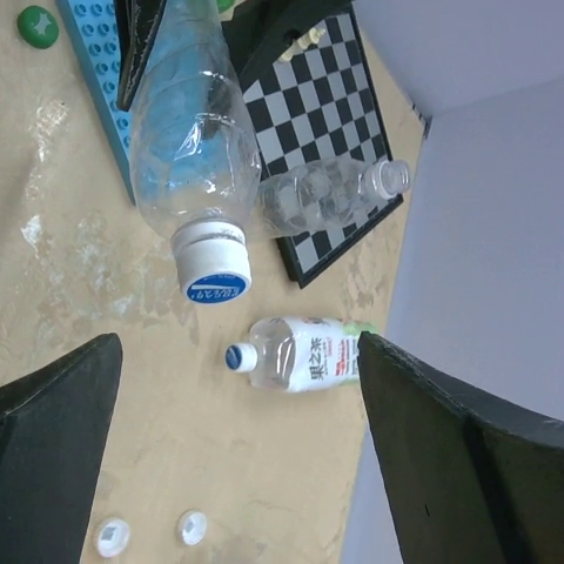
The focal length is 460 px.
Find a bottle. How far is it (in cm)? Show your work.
Position in the image: (293, 353)
Edges: (297, 391), (301, 318)
Apparent span = sqrt((301 - 297)^2 + (391 - 318)^2) = 73 px
Physical span ≈ 7.8 cm
Distance = focal length * physical span / apparent span = 460 * 7.8 / 73 = 49.2 cm
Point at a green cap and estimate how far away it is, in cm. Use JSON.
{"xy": [37, 24], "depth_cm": 36.3}
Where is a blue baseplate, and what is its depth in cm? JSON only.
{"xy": [88, 20], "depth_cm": 38.7}
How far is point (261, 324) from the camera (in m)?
0.526
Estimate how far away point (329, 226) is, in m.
0.426
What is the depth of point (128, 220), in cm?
43.1
